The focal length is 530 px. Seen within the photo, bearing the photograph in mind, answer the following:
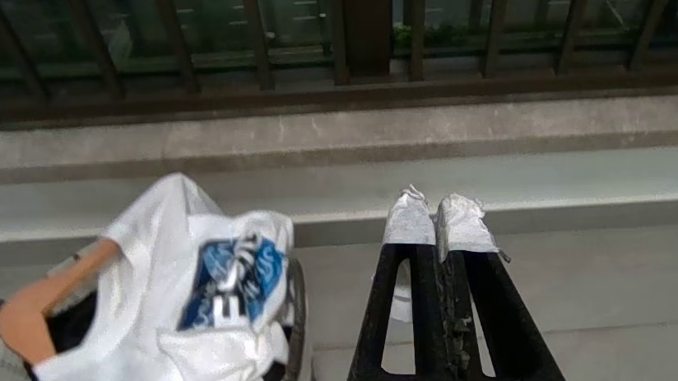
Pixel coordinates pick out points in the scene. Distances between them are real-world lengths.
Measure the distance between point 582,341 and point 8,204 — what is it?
3.511 feet

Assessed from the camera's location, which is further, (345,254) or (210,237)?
(345,254)

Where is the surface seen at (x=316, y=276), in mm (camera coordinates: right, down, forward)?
(-40, 167, 1063)

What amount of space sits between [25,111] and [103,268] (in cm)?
42.8

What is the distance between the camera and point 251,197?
103.4 cm

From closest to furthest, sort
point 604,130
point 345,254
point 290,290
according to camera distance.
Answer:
point 290,290 → point 604,130 → point 345,254

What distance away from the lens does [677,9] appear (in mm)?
855

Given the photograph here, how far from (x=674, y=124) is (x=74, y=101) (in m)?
1.01

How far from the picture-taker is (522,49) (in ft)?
2.97

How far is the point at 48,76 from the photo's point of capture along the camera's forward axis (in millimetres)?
967

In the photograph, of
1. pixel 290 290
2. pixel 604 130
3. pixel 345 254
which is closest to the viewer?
pixel 290 290

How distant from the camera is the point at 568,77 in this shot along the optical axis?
0.88 metres

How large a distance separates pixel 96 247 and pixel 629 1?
2.826ft

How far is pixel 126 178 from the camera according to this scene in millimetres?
955

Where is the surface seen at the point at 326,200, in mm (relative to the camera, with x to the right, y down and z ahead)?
(-20, 17, 1035)

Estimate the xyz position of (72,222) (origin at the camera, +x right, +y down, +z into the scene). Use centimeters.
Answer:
(-50.3, 6.3, 107.7)

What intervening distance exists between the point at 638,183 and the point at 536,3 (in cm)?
41.6

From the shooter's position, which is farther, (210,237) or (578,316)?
(578,316)

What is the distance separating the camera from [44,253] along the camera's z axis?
111.6cm

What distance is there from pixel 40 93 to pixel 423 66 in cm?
63.5

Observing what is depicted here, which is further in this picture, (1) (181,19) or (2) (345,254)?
(2) (345,254)

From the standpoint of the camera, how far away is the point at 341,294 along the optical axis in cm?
102.4

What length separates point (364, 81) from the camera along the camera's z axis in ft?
3.05
